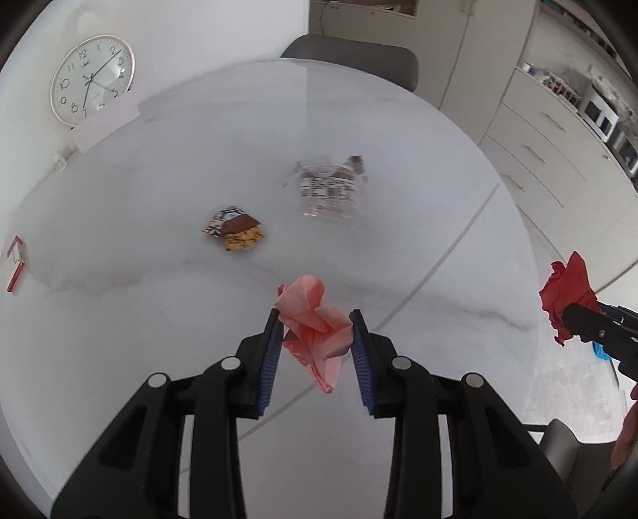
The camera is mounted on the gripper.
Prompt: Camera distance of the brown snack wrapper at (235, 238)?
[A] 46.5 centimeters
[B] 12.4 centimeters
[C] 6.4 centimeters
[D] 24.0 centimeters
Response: D

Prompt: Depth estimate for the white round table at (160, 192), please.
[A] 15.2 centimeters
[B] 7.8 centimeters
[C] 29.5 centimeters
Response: C

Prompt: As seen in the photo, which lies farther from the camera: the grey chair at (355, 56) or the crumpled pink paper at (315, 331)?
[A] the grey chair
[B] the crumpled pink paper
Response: A

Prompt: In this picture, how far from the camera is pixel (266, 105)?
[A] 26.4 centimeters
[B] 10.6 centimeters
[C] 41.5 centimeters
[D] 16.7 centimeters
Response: C

